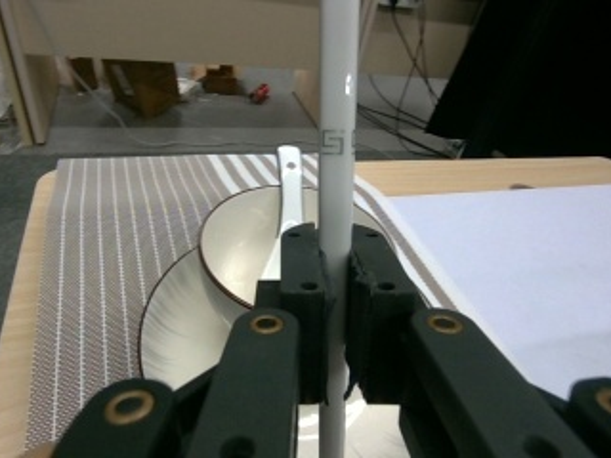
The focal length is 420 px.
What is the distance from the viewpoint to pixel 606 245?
17.07 inches

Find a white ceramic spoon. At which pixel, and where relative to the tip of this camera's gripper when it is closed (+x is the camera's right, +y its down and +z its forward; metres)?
(285,205), offset (-0.020, -0.023, 0.158)

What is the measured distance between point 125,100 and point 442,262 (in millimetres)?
1796

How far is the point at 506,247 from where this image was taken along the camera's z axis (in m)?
0.397

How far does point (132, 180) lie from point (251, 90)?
1937 millimetres

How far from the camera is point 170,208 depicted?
0.361 metres

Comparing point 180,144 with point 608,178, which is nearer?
point 608,178

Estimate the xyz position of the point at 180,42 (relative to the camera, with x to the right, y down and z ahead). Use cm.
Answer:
(-44.0, -65.5, 144.0)

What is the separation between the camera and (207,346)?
0.819 ft

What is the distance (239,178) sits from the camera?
43.0 centimetres

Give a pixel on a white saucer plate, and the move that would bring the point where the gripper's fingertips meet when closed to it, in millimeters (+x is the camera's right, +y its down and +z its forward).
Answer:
[178,331], offset (-83, 54, 132)

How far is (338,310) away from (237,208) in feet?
0.578

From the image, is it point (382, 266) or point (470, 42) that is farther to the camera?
point (470, 42)

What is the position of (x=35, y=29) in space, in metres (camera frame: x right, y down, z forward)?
(-0.849, -0.628, 1.268)

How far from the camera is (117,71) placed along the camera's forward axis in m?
1.683

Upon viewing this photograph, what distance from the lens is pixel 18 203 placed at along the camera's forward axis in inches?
48.50

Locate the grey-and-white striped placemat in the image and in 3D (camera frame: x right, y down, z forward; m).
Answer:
(111, 220), at (-0.159, -0.007, 0.334)

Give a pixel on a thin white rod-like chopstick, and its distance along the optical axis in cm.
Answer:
(337, 144), 8.8 cm

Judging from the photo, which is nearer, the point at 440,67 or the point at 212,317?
the point at 212,317

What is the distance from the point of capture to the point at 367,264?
0.292ft

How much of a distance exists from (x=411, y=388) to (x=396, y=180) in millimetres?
433
